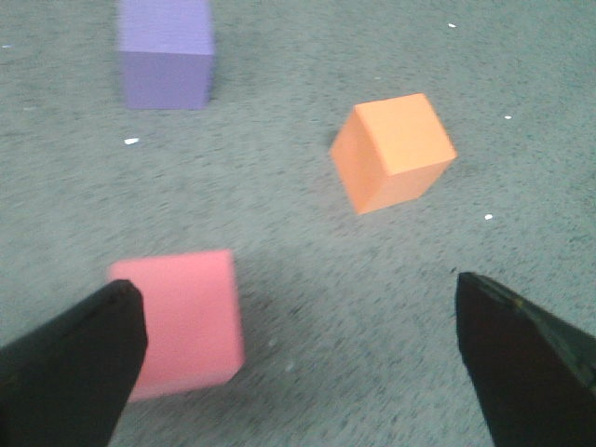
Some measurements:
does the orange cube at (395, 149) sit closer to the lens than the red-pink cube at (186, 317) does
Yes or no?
no

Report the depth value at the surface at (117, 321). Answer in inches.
3.4 in

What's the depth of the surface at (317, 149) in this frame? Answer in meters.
0.377 m

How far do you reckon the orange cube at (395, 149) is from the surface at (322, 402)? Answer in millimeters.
172 mm

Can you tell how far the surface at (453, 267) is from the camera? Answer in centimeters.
35.4 cm

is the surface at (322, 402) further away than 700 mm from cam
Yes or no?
no

